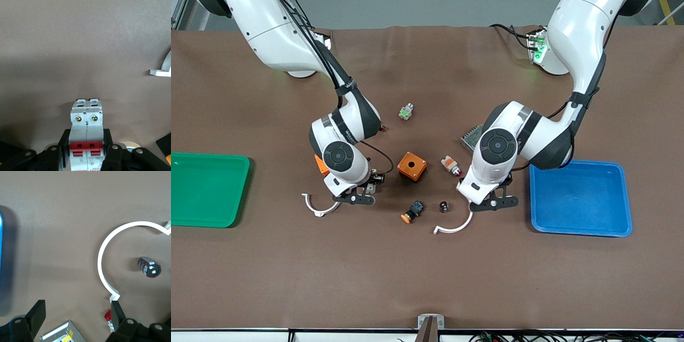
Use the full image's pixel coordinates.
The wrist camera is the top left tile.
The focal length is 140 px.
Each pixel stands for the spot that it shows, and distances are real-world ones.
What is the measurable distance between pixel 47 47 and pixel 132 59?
109 mm

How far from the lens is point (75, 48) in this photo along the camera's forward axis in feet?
0.573

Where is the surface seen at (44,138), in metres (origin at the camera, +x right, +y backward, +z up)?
(-0.061, -0.212, -0.080)

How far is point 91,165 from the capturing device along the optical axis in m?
0.138

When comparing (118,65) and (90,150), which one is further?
(118,65)

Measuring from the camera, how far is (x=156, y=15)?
6.27 inches

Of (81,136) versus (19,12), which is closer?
(81,136)

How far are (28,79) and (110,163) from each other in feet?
0.485

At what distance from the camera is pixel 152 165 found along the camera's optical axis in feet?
0.288

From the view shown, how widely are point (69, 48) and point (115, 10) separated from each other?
2.79 inches

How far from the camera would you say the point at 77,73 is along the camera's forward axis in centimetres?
18.3

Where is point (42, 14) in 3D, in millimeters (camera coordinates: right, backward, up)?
(-51, -166, 83)

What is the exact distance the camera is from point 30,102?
0.646 ft

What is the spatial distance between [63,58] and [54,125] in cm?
9.8

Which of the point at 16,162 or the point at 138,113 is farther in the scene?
the point at 138,113

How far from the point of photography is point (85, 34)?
17.0 cm

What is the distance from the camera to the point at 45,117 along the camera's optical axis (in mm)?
203
